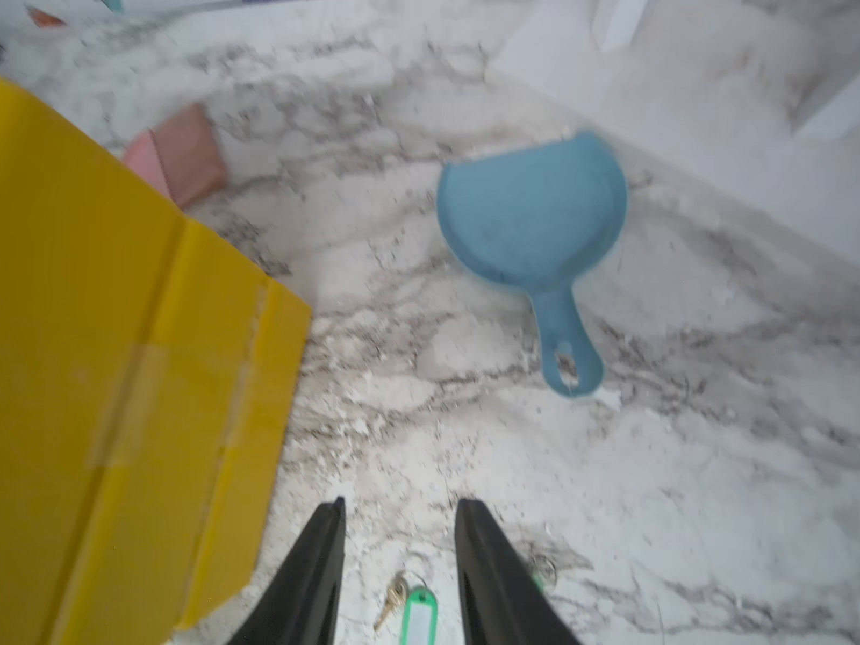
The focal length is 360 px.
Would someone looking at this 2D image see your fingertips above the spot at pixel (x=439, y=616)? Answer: Yes.
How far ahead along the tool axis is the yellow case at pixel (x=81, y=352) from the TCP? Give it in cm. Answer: The yellow case at pixel (x=81, y=352): 5.3 centimetres.
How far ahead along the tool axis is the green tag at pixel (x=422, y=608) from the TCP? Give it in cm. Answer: The green tag at pixel (x=422, y=608): 7.5 centimetres.
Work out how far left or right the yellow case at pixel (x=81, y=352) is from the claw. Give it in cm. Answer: 11.8 centimetres left, roughly.
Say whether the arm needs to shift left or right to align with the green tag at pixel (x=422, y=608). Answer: Right, no doubt.
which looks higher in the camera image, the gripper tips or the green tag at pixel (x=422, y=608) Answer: The gripper tips are higher in the camera image.
